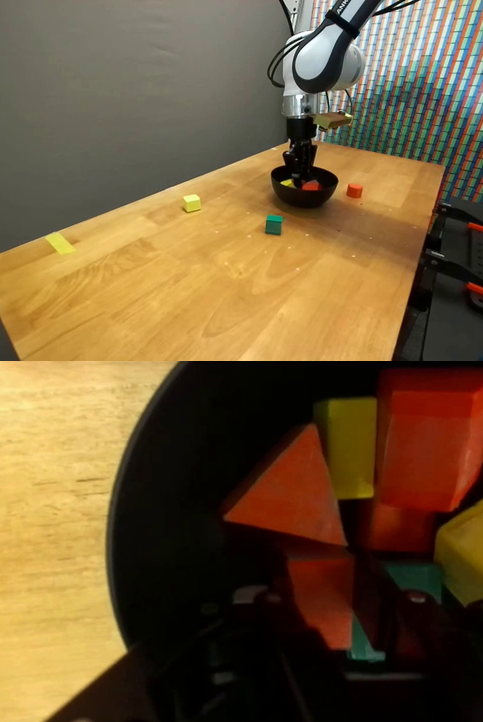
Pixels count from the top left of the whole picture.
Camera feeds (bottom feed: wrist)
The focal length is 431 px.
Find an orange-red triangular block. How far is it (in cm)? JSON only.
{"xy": [290, 492], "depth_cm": 15.2}
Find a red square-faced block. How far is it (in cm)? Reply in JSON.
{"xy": [325, 596], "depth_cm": 16.0}
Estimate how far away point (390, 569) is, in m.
0.165
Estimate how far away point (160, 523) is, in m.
0.154
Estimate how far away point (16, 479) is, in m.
0.187
